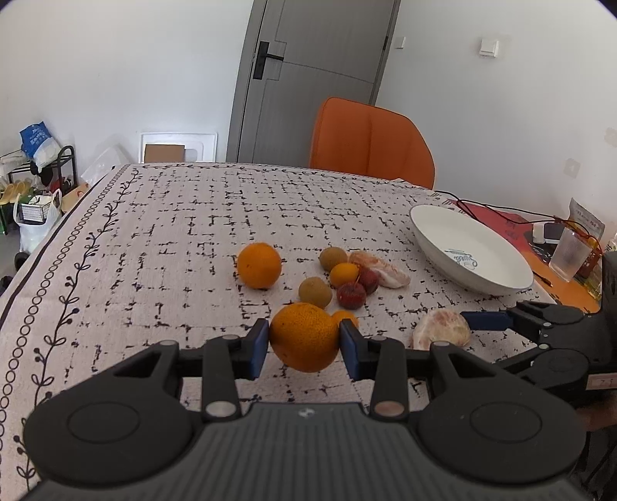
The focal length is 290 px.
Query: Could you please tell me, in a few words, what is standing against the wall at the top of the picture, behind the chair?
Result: A grey door
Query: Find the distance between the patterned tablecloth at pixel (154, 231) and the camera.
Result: 27.4 cm.
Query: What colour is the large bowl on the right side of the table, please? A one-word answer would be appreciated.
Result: White
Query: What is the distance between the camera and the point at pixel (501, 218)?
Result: 66.1 cm.
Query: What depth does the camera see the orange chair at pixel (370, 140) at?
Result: 85.3 cm.
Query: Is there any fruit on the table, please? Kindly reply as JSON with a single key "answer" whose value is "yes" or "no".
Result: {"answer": "yes"}
